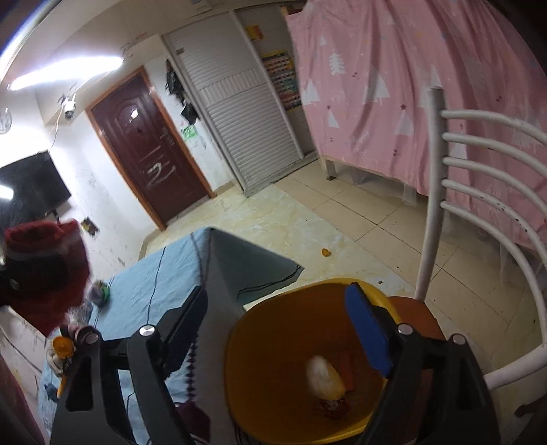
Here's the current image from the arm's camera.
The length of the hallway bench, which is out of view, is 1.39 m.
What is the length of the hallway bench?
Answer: 1.39 m
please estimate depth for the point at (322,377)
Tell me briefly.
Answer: Maybe 29.7cm.
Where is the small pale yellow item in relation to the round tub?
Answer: The small pale yellow item is inside the round tub.
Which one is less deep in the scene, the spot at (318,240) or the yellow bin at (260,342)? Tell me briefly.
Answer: The yellow bin at (260,342), I think.
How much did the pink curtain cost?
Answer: Can't tell from the photo.
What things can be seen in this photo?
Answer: Black gripper fingers, a round yellow tub, a table with a light blue cover, a pink curtain, a white metal frame, a dark red door and a tiled floor.
